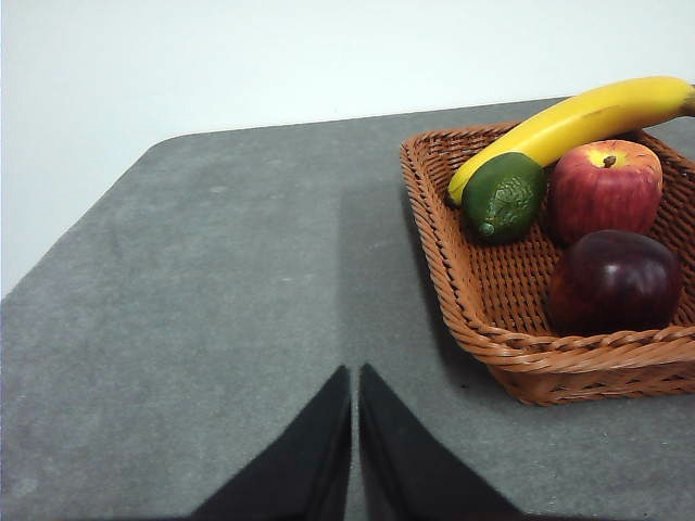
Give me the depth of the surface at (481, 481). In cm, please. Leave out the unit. 7.5
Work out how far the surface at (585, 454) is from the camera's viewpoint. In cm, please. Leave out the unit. 23.0
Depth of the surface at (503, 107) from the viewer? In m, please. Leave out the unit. 0.681
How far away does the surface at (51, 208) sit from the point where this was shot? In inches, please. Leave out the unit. 29.8
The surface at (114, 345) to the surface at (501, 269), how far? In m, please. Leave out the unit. 0.266
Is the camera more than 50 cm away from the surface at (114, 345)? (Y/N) N.
